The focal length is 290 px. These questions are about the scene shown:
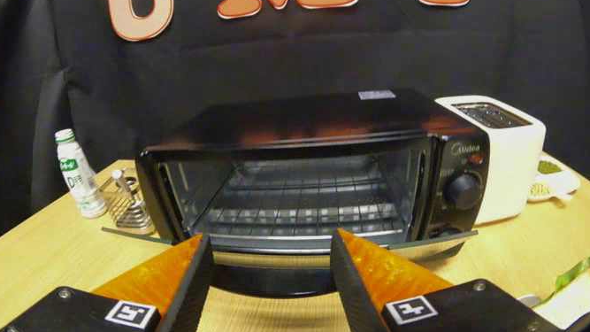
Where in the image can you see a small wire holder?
(128, 204)

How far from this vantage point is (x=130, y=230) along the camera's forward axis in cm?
38.2

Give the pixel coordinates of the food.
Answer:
[578, 289]

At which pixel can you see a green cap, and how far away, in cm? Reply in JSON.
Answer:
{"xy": [66, 137], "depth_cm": 35.5}

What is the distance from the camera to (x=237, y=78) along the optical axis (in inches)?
26.31

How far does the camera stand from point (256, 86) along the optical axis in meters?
0.670

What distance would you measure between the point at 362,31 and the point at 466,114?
1.167ft

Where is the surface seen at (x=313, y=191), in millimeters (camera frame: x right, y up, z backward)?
(27, -42, -410)

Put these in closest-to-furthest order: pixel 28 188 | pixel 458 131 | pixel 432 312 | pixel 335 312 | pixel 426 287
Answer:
1. pixel 432 312
2. pixel 426 287
3. pixel 458 131
4. pixel 335 312
5. pixel 28 188

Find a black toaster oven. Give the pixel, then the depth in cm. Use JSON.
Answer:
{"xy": [312, 124], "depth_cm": 26.2}

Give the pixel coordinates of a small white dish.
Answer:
(555, 182)

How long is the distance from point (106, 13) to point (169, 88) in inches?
14.42

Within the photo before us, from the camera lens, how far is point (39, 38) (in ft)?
1.943

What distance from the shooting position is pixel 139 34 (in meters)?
0.646

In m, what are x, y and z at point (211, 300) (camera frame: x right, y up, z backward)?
(-0.087, -0.178, -0.285)

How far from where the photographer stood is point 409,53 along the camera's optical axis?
1.920 feet

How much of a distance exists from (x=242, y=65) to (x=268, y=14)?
15.5 cm

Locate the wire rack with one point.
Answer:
(303, 204)

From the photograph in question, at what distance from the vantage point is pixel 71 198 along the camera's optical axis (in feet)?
1.595

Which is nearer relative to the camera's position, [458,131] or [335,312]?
[458,131]

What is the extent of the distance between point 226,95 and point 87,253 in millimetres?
530

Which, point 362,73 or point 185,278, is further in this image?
point 362,73

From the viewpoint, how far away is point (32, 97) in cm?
64.1
